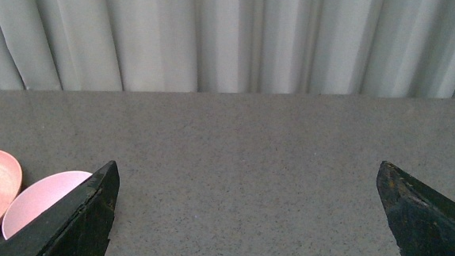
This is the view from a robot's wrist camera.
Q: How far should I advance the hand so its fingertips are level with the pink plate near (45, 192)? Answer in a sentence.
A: The forward distance from the fingertips along the approach axis to the pink plate near (45, 192) is 22.7 centimetres.
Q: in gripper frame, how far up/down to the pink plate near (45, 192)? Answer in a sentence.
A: The up/down offset of the pink plate near (45, 192) from the tool axis, in the tool frame, is 25.5 centimetres down.
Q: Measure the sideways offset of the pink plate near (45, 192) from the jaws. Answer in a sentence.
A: Centering the tool tip on the pink plate near (45, 192) calls for a sideways translation of 24.0 centimetres left.
